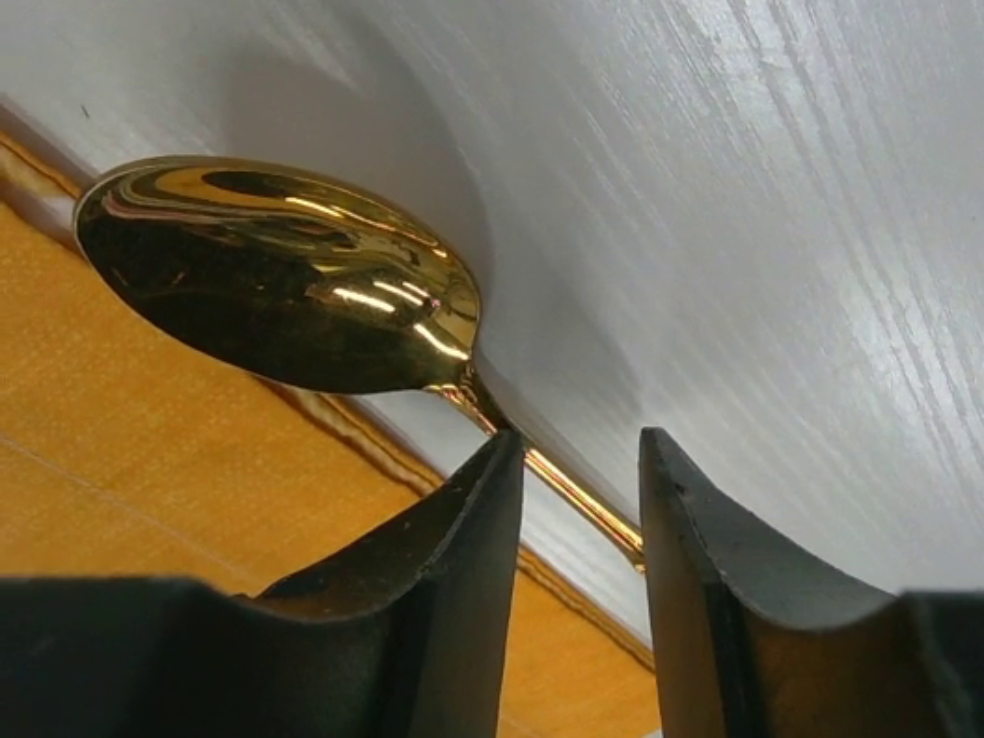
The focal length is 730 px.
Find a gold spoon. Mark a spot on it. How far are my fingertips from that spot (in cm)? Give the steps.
Where the fingertips would meet: pixel (578, 444), depth ≈ 14.9 cm
Gold spoon: pixel (284, 273), depth ≈ 10.4 cm
Ahead = object depth - fingertip depth = 10.4 - 14.9 = -4.5 cm
Right of the fingertips ≈ -4.1 cm
Down from the fingertips ≈ -3.1 cm
Distance = sqrt(ahead^2 + right^2 + down^2) = sqrt((-4.5)^2 + (-4.1)^2 + (-3.1)^2) = 6.8 cm
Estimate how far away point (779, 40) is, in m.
0.12
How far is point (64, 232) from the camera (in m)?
0.12
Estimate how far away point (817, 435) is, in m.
0.17
